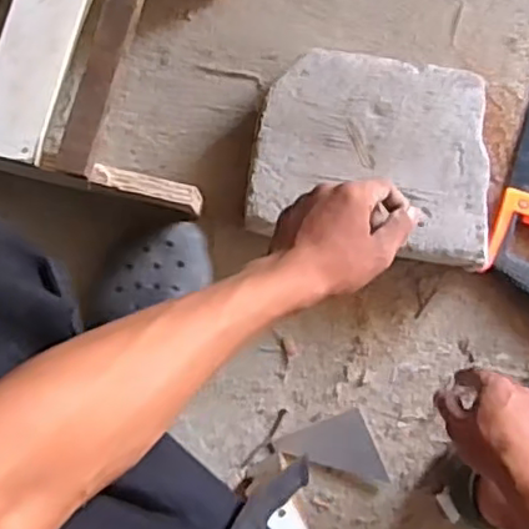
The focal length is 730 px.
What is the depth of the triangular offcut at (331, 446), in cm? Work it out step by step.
Edges: (272, 446), (376, 446)
Physical size ~ 10.8 cm
Size in pixels = 376 - 272 = 104 px
Distance = focal length * physical size / size in pixels = 730 * 10.8 / 104 = 75.8 cm
